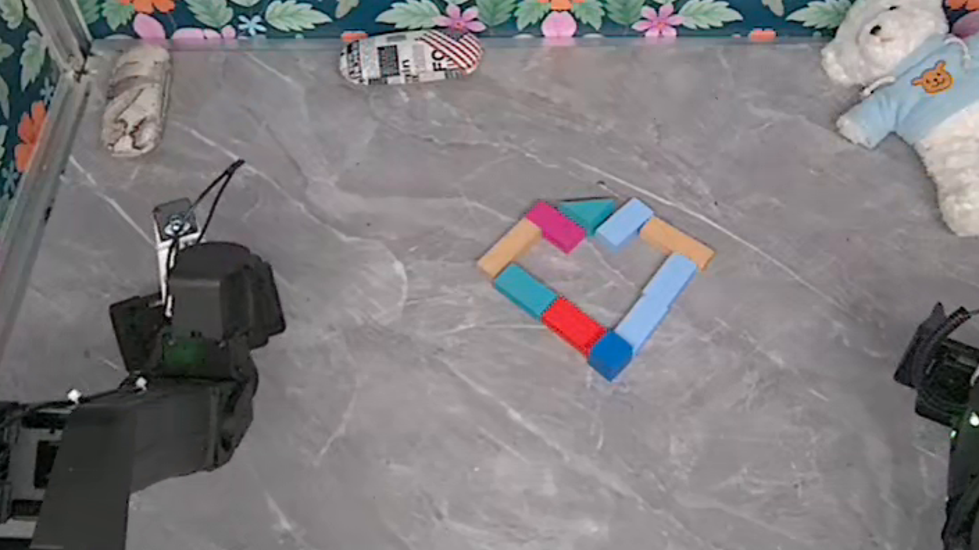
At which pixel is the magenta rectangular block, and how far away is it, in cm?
(557, 228), 105.0 cm
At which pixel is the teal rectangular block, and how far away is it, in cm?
(518, 282), 101.7 cm
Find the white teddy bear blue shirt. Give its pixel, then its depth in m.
(932, 81), 1.071 m
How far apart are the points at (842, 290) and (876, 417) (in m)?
0.133
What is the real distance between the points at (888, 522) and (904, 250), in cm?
29.5
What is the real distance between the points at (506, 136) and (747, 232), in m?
0.283
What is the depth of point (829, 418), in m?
0.931
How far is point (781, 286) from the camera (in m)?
1.024
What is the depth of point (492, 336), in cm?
98.5
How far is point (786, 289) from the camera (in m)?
1.019
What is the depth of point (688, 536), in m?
0.867
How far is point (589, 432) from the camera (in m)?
0.923
